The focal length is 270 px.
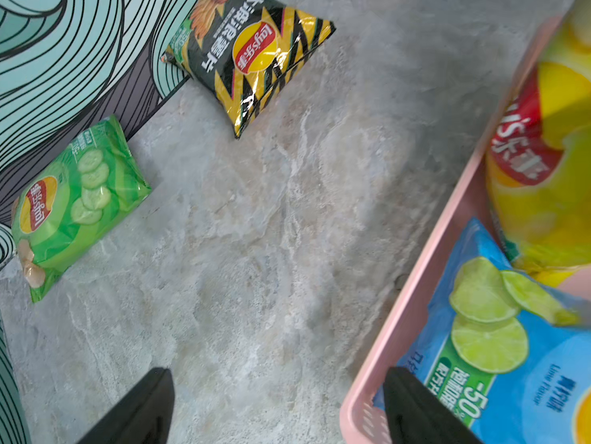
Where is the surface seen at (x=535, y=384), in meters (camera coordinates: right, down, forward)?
(0.148, 0.094, 0.174)

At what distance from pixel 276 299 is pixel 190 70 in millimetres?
314

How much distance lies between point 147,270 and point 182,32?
0.322 metres

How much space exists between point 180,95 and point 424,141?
35.9 cm

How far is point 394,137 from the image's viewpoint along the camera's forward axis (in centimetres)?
32.1

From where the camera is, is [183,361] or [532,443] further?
[183,361]

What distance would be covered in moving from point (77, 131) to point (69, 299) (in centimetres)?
24.4

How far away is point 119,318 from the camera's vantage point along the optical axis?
0.333 meters

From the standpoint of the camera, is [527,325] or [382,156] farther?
[382,156]

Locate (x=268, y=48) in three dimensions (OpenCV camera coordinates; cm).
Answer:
(-3.4, -19.5, 32.7)

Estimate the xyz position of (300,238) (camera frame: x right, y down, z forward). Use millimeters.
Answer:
(4, 19, 311)

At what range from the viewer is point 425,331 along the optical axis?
22.3cm

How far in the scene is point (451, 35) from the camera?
344 millimetres

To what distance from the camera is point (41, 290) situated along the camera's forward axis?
329 millimetres

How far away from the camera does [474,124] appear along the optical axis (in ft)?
1.002

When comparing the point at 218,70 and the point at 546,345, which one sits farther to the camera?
the point at 218,70

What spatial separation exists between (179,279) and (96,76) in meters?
0.310

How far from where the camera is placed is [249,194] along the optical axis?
0.342 metres

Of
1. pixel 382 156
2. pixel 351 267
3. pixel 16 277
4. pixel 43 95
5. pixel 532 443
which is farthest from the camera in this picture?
pixel 16 277

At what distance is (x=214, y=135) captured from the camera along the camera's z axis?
1.253ft

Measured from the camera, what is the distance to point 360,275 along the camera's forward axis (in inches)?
11.24

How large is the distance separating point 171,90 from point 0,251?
39.9cm

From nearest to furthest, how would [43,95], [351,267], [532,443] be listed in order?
[532,443] → [351,267] → [43,95]
